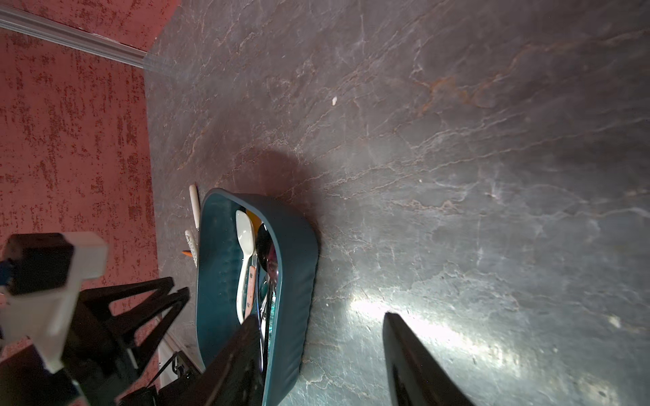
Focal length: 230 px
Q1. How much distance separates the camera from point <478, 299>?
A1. It's 16.0 cm away.

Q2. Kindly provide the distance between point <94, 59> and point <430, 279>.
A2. Close to 89.4 cm.

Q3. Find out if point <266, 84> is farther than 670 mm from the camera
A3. No

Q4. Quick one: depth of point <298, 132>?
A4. Close to 26.2 cm.

